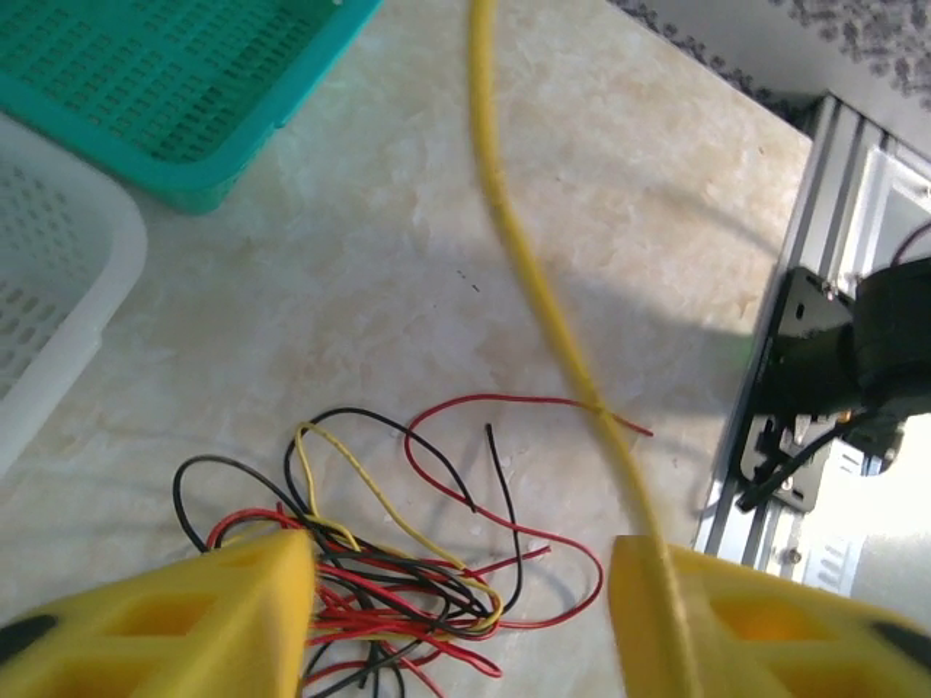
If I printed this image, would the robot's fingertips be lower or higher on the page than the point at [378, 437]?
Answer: Lower
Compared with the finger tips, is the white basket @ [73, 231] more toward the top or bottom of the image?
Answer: Top
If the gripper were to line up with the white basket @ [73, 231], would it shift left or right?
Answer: Left
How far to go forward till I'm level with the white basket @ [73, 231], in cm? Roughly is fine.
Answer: About 21 centimeters
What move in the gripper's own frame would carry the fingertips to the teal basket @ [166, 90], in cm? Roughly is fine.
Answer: Left by 20 centimeters, up by 6 centimeters, forward by 34 centimeters
